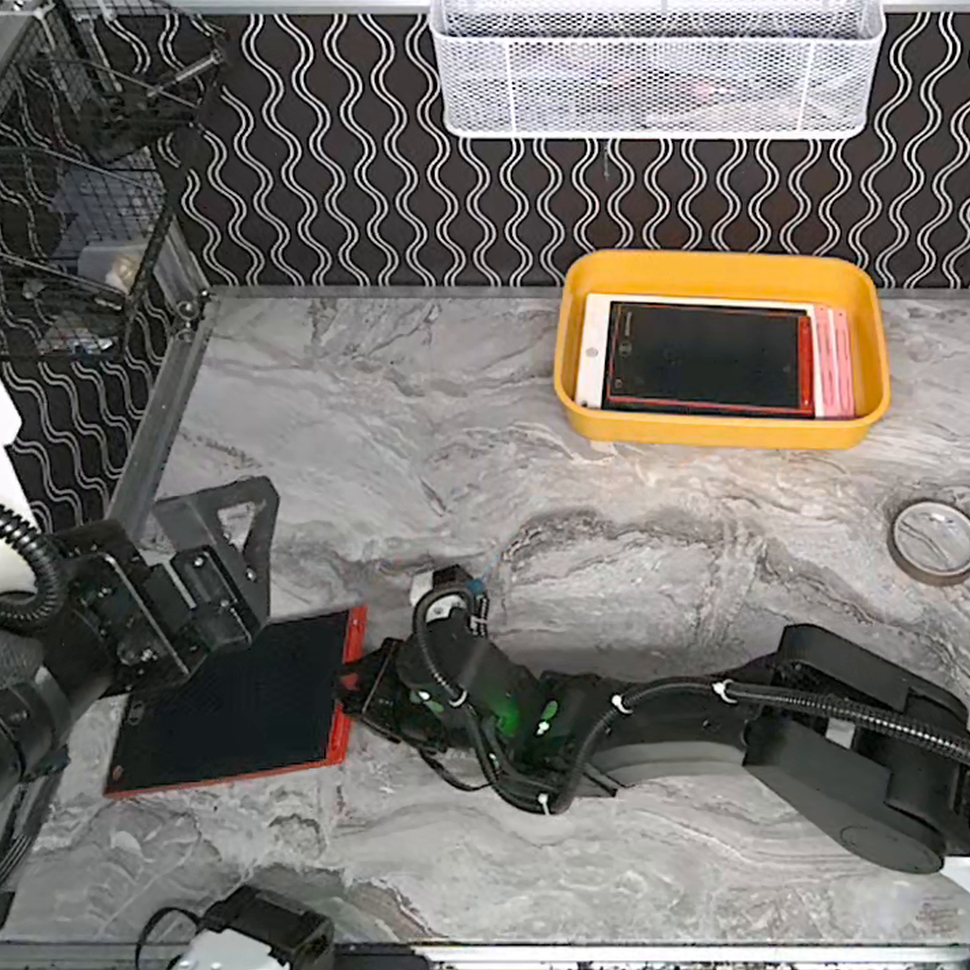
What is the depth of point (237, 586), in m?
0.420
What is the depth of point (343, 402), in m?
1.125
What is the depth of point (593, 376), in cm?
112.1
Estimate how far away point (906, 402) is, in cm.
112.6
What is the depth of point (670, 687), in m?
0.641
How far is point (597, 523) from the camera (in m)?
1.026
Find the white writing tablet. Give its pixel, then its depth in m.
(597, 311), 1.180 m
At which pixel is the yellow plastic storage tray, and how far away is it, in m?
(853, 285), 1.152 m
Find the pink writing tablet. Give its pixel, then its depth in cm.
(835, 373), 112.5 cm
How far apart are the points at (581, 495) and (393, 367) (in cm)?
27.6
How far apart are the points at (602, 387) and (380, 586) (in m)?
0.312
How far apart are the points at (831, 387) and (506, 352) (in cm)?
36.9
